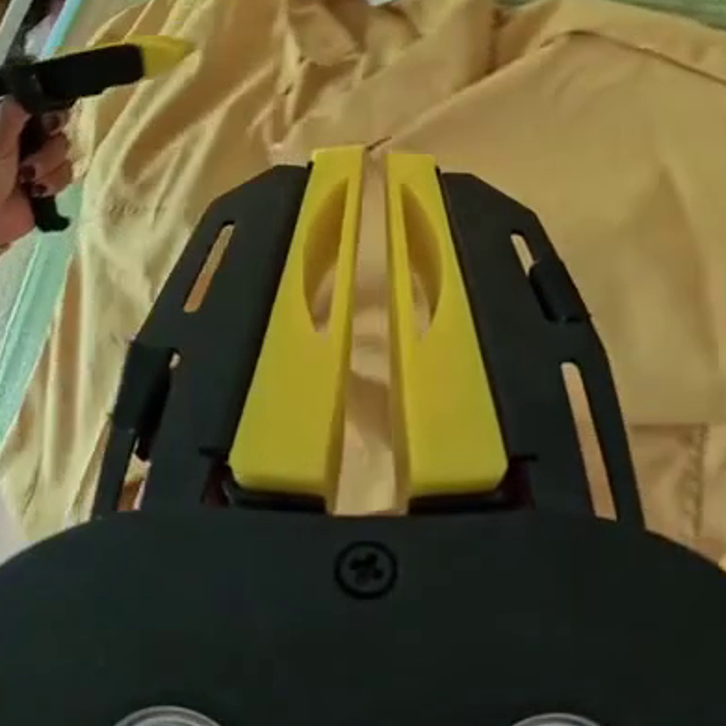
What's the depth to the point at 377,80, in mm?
Around 264 millimetres.
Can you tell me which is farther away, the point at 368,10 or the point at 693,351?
The point at 368,10.
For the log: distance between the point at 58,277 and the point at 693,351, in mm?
Around 597 millimetres.
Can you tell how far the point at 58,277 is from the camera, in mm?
Around 535 millimetres.
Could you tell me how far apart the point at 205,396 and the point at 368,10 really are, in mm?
Around 297 millimetres.
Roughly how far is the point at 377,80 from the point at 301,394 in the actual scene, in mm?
Around 250 millimetres.
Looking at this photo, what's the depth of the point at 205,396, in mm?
Around 74 millimetres.
